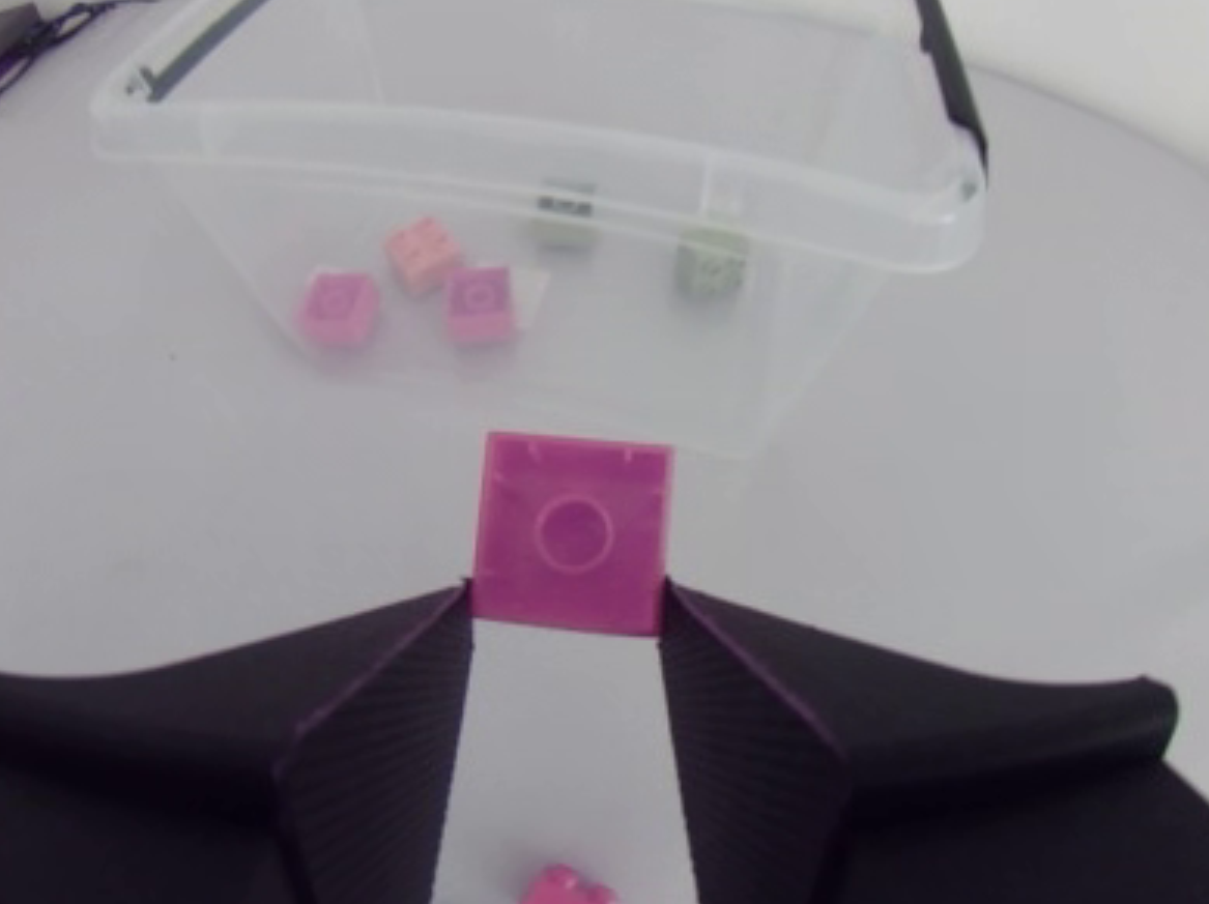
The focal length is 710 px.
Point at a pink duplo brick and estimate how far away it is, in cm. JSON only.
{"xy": [570, 529], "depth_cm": 11.0}
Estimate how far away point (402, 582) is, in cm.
28.4
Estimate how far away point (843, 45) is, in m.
0.265
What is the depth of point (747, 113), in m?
0.311
